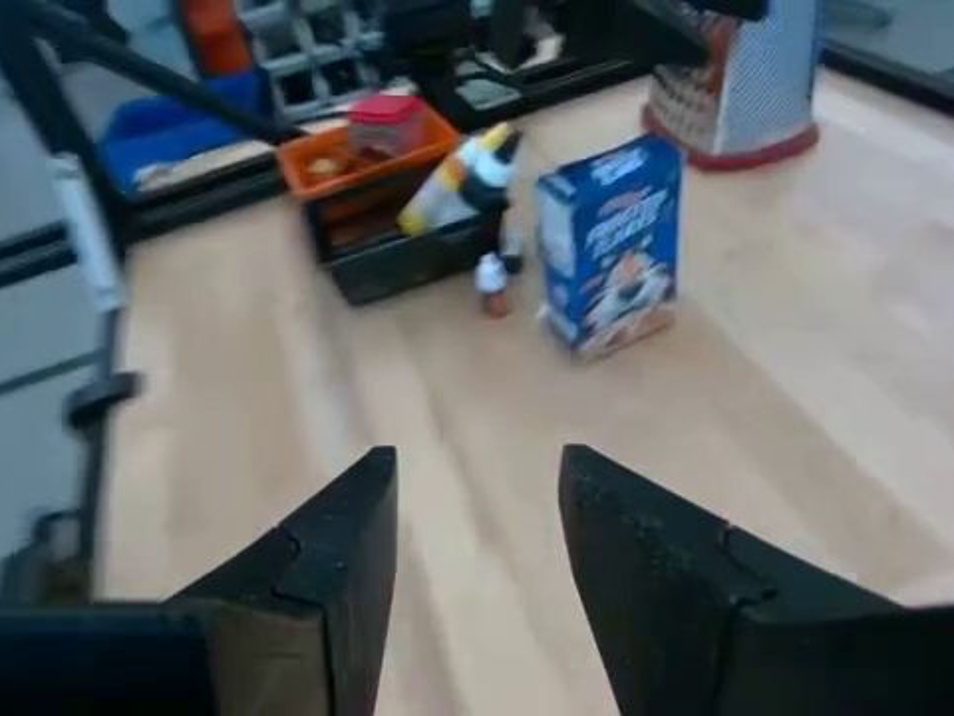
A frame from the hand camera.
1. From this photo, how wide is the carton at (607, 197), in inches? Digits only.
3.3
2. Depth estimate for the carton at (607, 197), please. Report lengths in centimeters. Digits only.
36.1
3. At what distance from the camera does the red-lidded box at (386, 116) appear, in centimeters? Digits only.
57.2
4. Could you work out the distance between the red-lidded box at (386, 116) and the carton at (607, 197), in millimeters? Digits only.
280
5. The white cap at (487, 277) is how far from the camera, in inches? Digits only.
18.1
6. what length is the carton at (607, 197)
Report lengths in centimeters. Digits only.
12.8
